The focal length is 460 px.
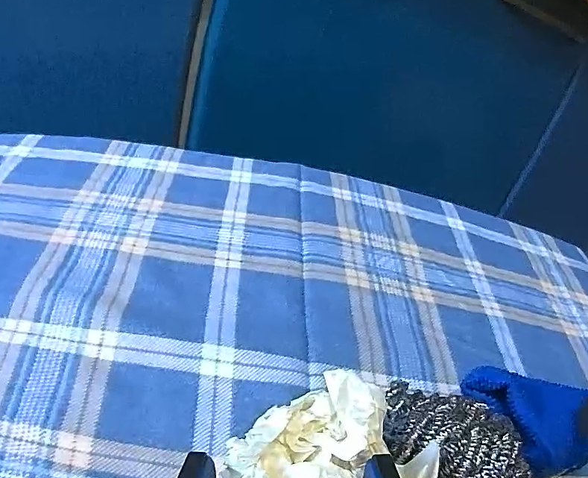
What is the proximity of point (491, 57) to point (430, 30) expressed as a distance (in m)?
0.093

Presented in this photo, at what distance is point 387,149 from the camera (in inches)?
21.64

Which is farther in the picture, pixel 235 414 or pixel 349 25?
pixel 349 25

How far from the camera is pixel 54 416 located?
0.139 m

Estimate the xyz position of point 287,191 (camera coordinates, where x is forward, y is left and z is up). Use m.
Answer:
(0.297, 0.004, 0.031)

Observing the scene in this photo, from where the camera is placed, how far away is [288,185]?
0.304m

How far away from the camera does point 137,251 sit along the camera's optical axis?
21.9 centimetres

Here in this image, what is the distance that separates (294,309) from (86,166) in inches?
6.57

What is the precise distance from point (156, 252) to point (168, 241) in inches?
0.42

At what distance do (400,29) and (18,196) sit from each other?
398mm

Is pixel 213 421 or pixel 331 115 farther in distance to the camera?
pixel 331 115

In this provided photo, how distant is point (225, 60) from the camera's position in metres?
0.437

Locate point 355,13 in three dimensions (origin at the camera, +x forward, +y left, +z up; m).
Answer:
(0.431, -0.061, 0.236)

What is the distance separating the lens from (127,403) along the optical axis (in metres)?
0.152

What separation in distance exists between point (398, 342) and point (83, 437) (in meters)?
0.146

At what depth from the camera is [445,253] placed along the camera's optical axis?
28.8 cm

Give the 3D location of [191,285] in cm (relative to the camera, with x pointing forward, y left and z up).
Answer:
(20.9, 4.7, -2.1)

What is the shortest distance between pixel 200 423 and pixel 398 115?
1.483 ft

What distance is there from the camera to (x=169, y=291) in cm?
20.2

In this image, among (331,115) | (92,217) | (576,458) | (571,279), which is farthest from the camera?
(331,115)

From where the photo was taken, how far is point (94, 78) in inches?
16.10

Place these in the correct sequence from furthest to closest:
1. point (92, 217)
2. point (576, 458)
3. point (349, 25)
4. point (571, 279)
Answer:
point (349, 25) → point (571, 279) → point (92, 217) → point (576, 458)
